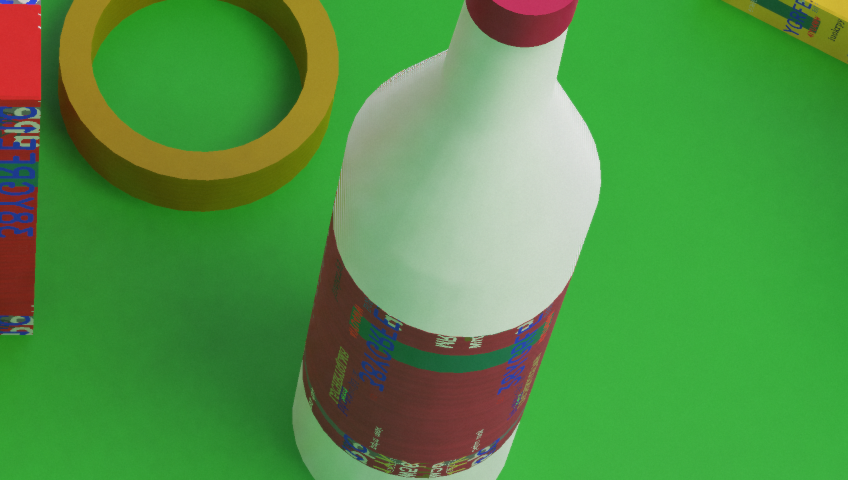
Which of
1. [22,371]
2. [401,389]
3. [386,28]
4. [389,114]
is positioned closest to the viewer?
[389,114]

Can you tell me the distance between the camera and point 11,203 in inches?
42.08

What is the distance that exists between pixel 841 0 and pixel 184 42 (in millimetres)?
238

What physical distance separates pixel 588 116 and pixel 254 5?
0.416ft

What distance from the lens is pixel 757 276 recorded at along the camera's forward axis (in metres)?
1.20

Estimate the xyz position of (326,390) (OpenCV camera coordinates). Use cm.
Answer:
(-3.1, 4.8, 108.9)

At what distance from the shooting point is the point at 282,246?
1.19 m

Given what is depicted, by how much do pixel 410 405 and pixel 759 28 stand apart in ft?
0.86

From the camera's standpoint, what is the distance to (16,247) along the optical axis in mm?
1097

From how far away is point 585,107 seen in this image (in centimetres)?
122.4

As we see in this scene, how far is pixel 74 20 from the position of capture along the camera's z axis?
1.19 metres

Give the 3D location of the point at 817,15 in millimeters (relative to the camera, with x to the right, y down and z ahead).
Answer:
(143, -81, 1228)

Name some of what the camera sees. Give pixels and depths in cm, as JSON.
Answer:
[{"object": "bottle", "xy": [447, 255], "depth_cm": 97.2}]

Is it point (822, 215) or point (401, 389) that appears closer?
point (401, 389)

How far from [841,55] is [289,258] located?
0.22 meters

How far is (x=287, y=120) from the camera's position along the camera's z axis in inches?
46.45

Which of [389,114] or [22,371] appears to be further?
[22,371]

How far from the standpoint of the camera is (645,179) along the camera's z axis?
1.21 metres
